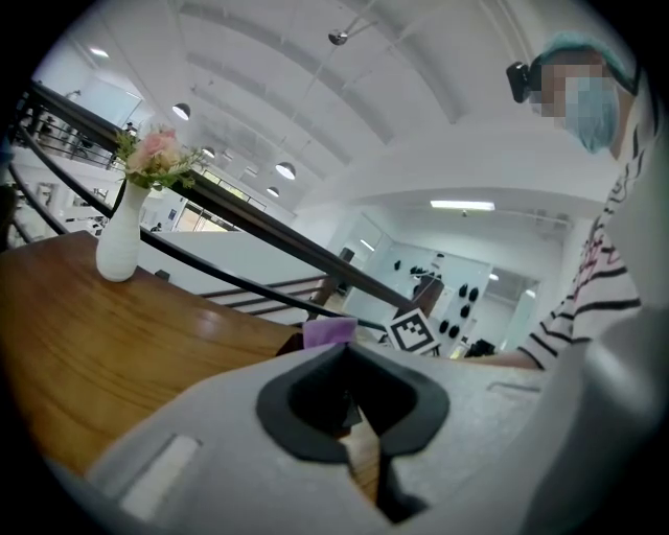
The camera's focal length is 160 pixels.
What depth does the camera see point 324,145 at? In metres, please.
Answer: It's 3.90 metres away.
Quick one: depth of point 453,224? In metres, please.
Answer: 3.49 metres.
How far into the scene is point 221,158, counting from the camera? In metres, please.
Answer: Close to 4.13 metres.
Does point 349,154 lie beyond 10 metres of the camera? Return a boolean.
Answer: False
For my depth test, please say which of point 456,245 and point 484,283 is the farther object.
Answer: It would be point 456,245.
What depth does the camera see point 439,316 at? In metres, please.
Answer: Maybe 3.21 metres.
